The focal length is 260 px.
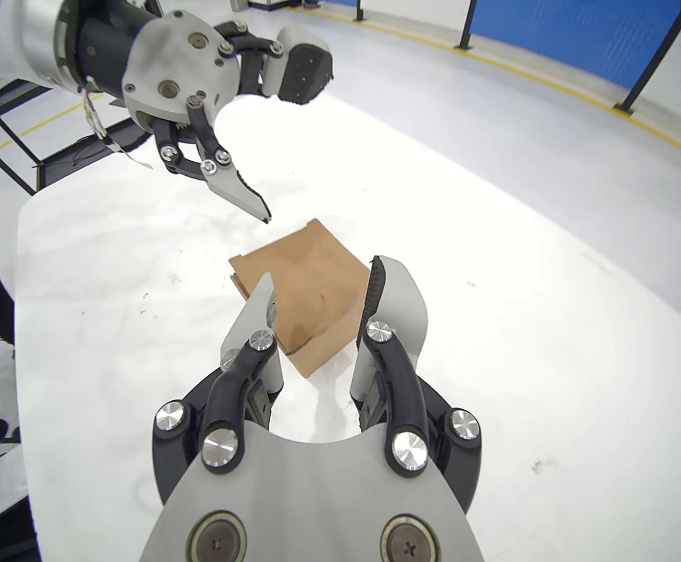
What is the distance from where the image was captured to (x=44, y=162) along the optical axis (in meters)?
1.02

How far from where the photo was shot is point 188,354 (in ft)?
0.81

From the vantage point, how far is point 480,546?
6.12 inches

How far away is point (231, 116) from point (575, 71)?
8.598 ft

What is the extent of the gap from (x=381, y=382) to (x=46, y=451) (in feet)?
1.04

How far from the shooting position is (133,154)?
45.0 cm

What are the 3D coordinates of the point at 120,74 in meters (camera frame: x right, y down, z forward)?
(-0.120, -0.121, 0.147)

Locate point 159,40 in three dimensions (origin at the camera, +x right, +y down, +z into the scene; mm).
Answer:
(-96, -140, 145)

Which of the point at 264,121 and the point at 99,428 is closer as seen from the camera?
the point at 99,428

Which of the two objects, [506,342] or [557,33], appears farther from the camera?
[557,33]

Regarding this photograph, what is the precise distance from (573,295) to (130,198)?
573 mm

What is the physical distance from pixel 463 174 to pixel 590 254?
0.18 m

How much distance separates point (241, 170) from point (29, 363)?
0.34m

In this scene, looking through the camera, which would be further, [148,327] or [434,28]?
[434,28]

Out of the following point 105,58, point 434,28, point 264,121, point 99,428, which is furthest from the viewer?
point 434,28

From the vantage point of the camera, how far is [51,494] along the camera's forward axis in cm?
19.2

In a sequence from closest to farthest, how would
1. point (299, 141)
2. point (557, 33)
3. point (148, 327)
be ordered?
point (148, 327) → point (299, 141) → point (557, 33)

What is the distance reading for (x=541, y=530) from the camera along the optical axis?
15.4 centimetres

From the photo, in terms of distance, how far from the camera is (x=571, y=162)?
1.30m

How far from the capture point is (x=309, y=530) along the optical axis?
46 millimetres

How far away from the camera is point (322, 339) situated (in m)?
0.17

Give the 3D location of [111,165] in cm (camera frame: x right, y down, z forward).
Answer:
(-36.2, -18.9, 43.7)

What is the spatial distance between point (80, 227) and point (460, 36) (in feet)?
9.70
